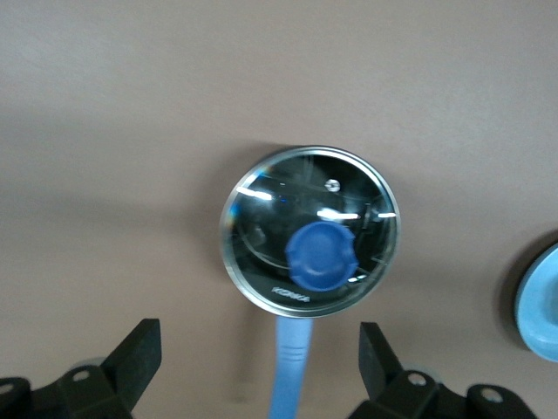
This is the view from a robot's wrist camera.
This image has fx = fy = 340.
(1) If grasping right here misses the lid located at (328,255), was the gripper too far to the right or left in the camera view?
Solution: left
(2) From the camera's view, which way should the gripper move to reach the lid located at (328,255): right or left?
Solution: right
